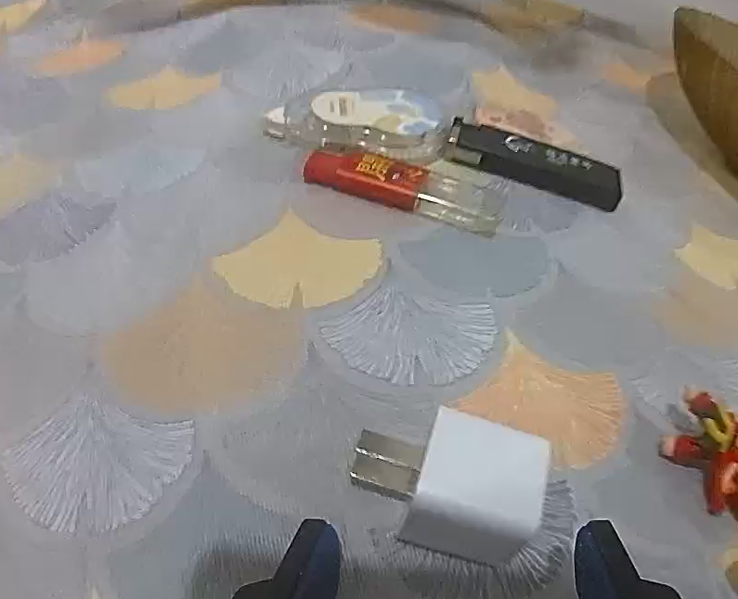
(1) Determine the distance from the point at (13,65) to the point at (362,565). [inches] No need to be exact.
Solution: Around 14in
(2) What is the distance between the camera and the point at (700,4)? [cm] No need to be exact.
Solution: Around 42cm
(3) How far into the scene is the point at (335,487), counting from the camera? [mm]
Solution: Around 135mm
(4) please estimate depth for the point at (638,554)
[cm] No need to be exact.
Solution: Around 13cm
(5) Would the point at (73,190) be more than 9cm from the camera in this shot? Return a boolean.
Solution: True
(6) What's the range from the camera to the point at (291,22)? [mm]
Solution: Around 295mm
